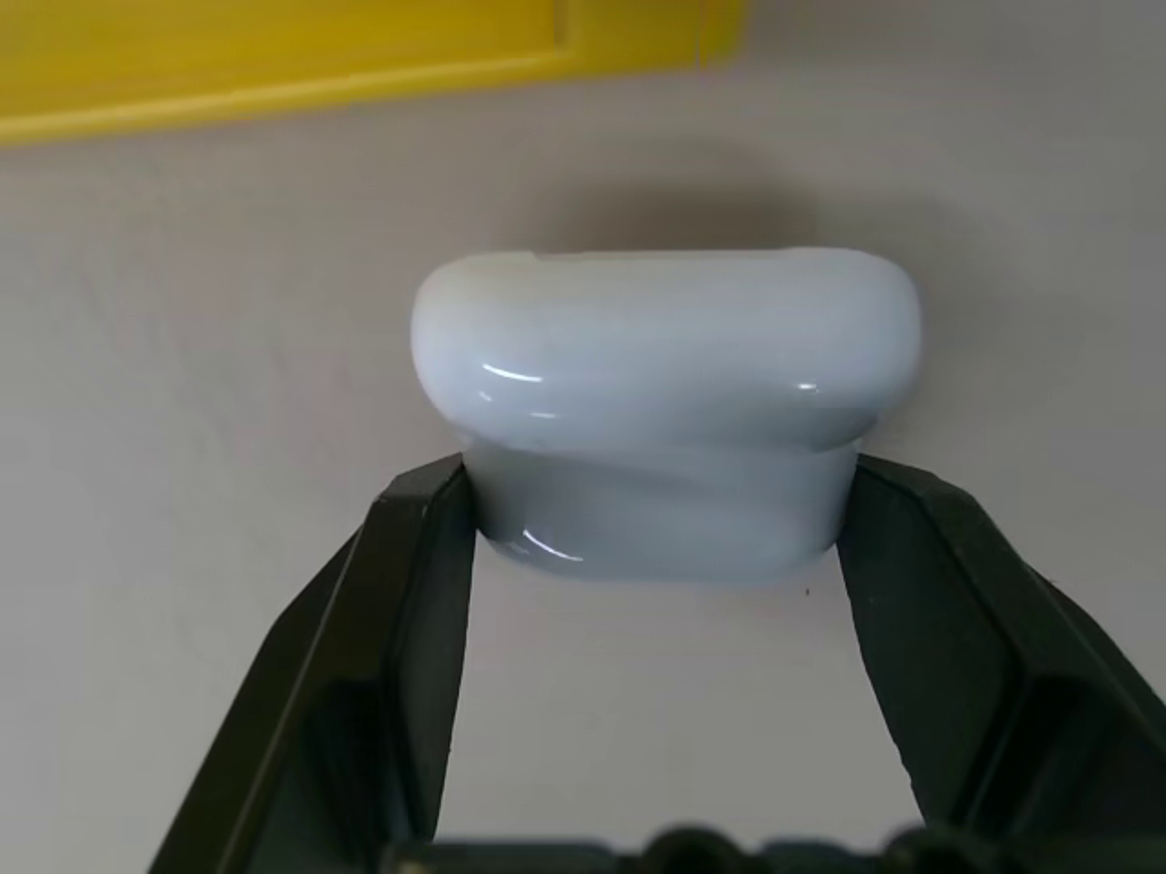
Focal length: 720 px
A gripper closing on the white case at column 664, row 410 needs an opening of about 5 cm.
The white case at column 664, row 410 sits 8 cm from the camera.
